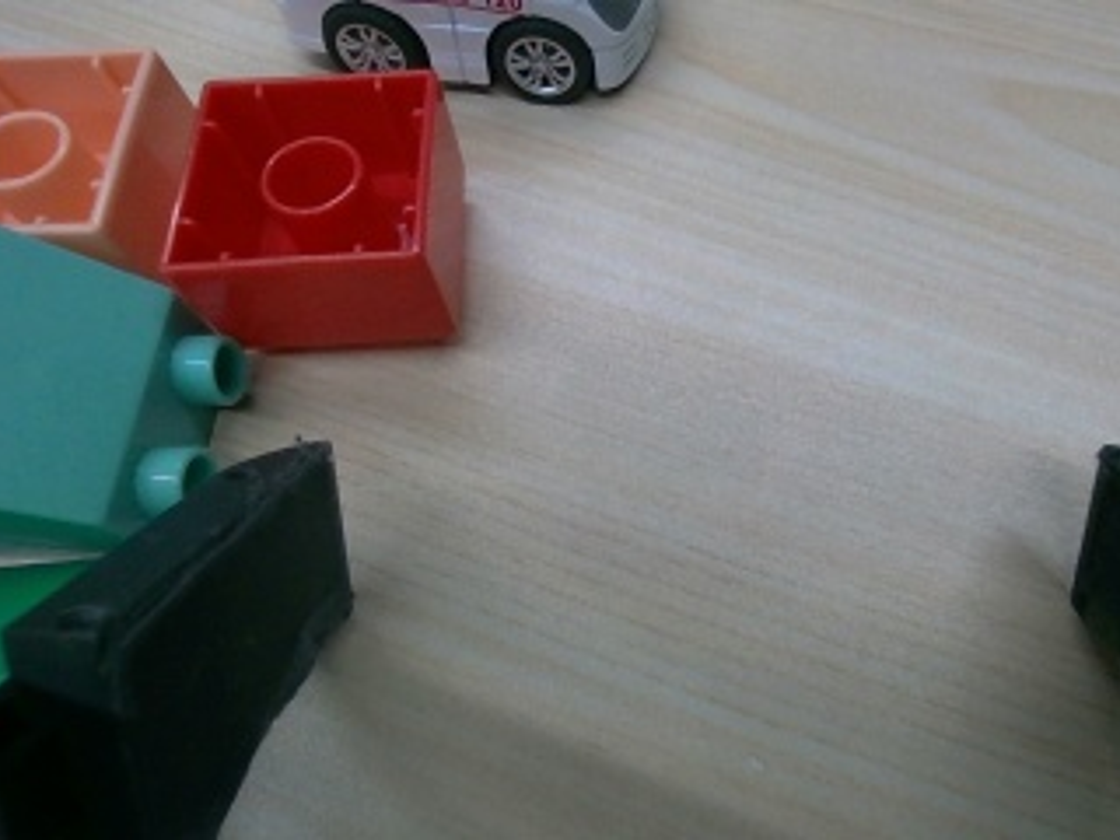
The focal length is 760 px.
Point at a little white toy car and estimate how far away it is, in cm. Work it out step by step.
Location: (565, 47)
Edges: (327, 52), (645, 52)
Span in pixels = 645 - 327 = 318 px
Real span ≈ 5.4 cm
Distance from the camera = focal length · real span / span in pixels = 760 · 5.4 / 318 = 12.9 cm
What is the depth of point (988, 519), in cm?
10.1
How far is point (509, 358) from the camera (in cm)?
11.1
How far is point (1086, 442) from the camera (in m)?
0.106
